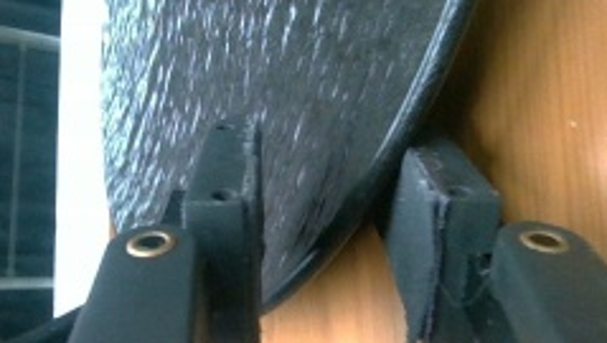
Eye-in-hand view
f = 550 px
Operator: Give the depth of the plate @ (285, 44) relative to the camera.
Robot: 13.3 cm.
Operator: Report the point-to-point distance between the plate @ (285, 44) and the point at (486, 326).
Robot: 8.2 cm.
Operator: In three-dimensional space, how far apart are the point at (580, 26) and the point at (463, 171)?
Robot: 2.9 cm.
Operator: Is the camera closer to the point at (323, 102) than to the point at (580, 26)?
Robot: No.
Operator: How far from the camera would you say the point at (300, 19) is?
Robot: 12.8 cm.
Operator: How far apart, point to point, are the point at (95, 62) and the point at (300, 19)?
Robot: 27.6 cm.
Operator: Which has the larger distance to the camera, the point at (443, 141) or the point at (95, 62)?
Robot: The point at (95, 62).
